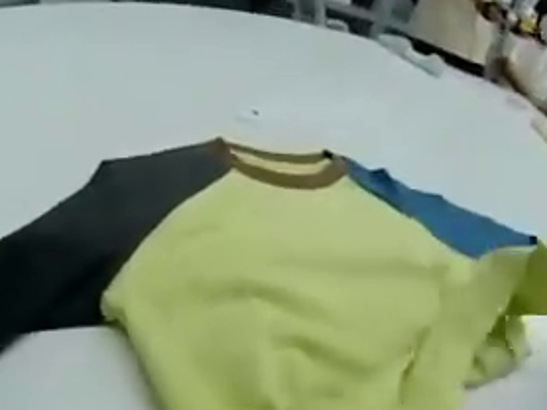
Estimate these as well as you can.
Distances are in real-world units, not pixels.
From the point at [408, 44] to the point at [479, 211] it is 82 centimeters.
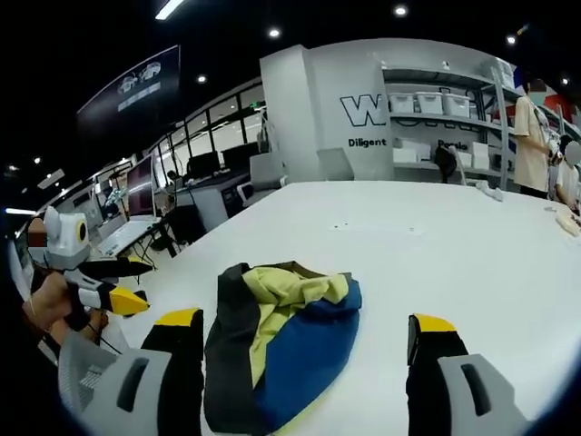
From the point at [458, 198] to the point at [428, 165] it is 127 centimeters.
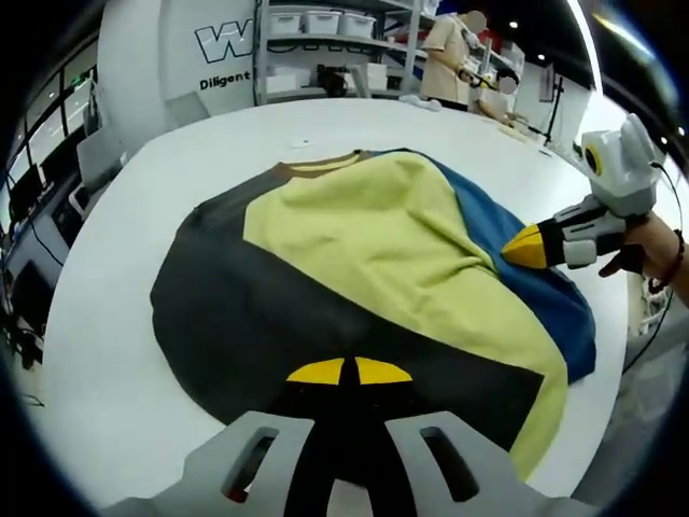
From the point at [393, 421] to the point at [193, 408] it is 12 centimeters.
